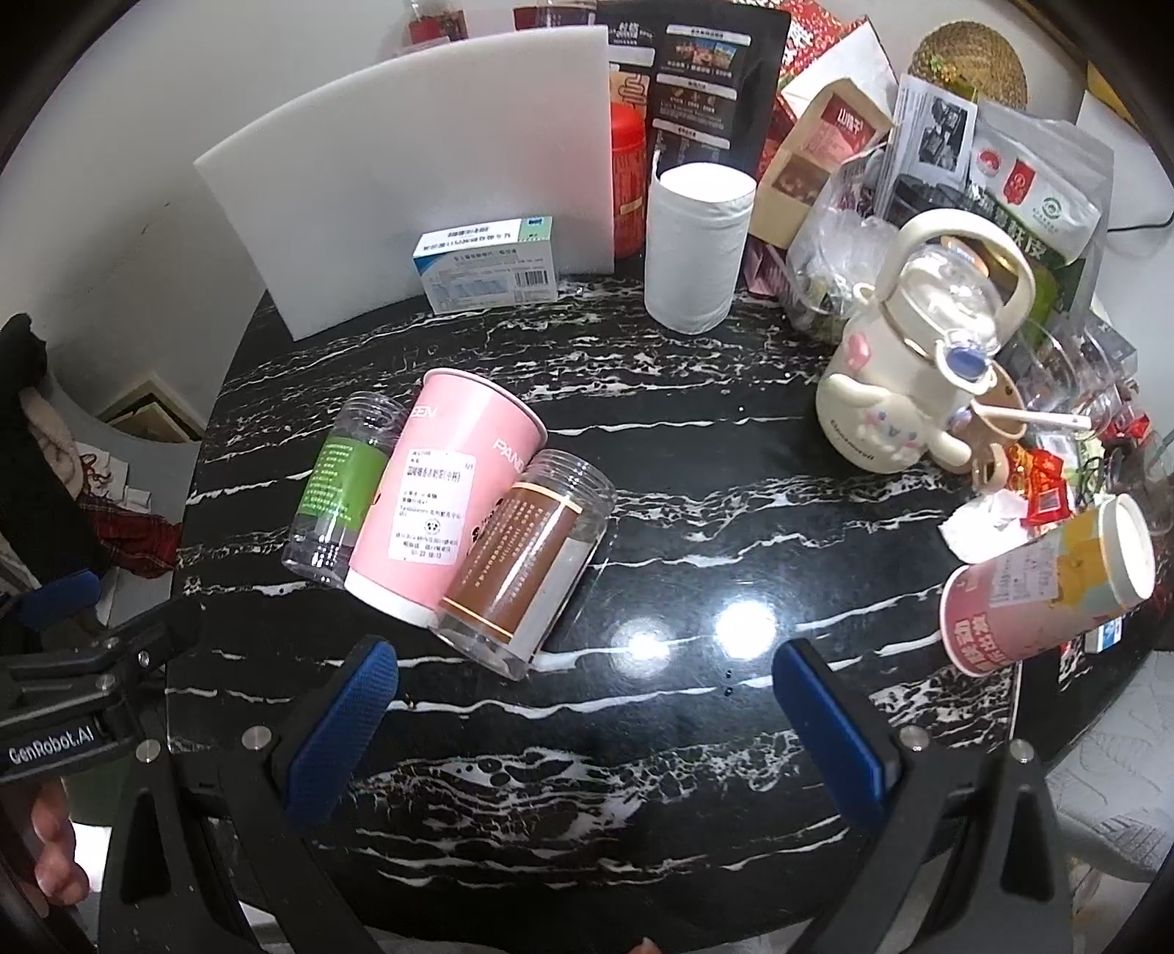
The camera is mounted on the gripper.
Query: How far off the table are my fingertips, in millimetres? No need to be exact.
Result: 141
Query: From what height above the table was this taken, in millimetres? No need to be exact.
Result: 274
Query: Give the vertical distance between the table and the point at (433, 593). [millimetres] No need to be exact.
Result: 44
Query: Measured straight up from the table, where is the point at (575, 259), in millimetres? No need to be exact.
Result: 21
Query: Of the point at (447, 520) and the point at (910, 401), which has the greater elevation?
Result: point at (910, 401)
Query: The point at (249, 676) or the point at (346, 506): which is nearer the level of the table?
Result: point at (249, 676)
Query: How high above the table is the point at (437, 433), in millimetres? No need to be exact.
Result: 78
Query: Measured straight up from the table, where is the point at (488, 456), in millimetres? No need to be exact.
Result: 64
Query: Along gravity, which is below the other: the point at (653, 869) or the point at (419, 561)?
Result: point at (653, 869)
